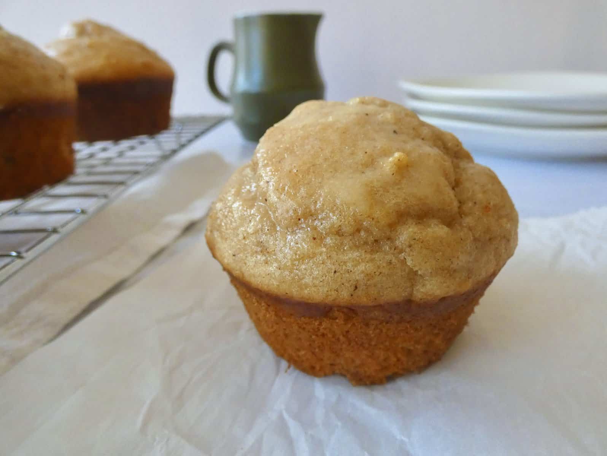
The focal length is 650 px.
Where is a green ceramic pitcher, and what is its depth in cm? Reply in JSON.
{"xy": [269, 69], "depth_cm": 50.9}
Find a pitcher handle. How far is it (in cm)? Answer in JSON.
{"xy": [212, 68], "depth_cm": 56.0}
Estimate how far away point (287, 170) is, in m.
0.273
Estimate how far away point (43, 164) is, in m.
0.397
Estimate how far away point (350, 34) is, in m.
0.627
